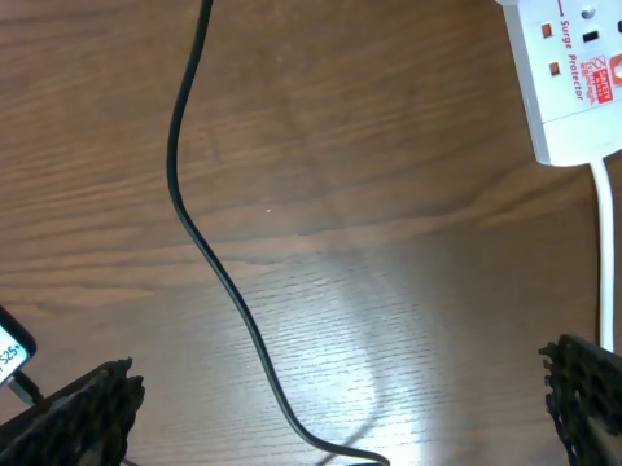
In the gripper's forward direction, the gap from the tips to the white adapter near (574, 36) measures 0.195 m.
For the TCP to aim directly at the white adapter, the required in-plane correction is 0.144 m to the right and 0.073 m up.
